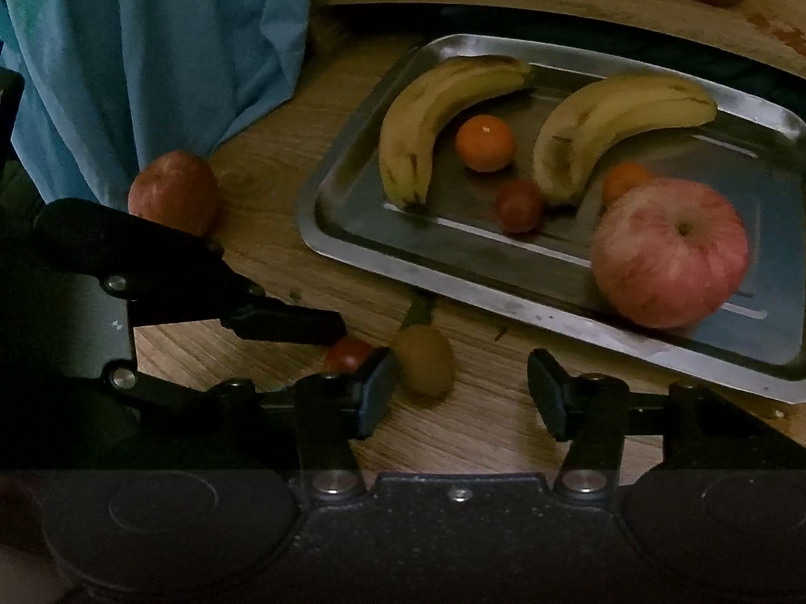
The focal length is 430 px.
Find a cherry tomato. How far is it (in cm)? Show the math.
Pixel: (520, 199)
Edges: (519, 179), (519, 233)
Size in pixels = 233 − 179 = 54 px
Real size ≈ 2.7 cm
Depth = focal length × real size ÷ size in pixels = 430 × 2.7 ÷ 54 = 21.5 cm
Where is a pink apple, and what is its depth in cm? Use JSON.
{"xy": [669, 247], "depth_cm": 14.0}
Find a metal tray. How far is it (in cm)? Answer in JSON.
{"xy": [773, 342], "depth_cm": 16.1}
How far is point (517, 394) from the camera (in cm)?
17.3
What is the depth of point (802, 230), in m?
0.18
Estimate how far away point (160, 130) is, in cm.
24.5
